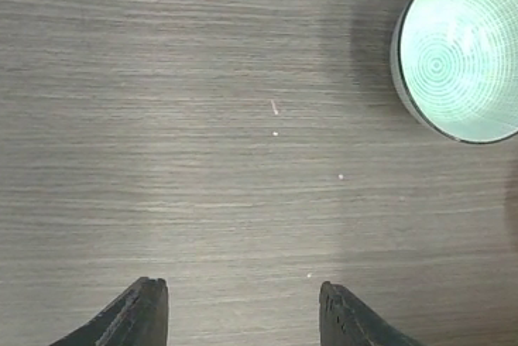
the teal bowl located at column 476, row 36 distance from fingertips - 31.5 centimeters
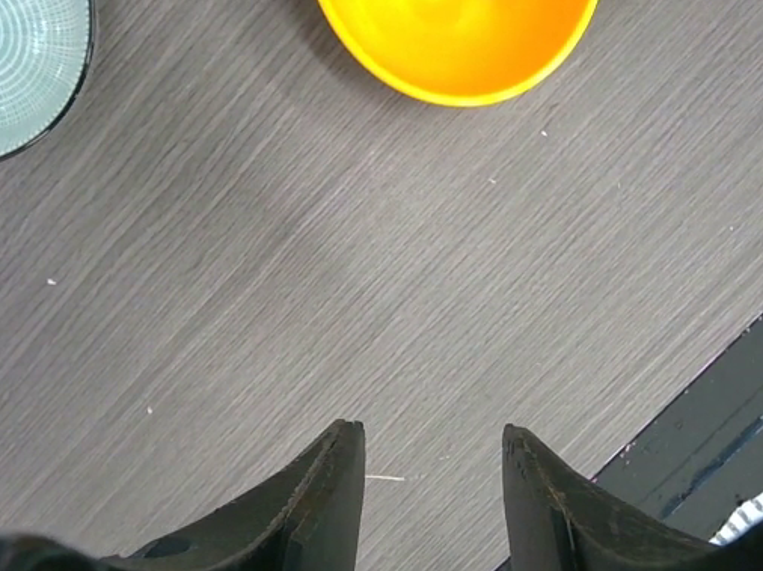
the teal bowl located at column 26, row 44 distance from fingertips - 22.2 centimeters
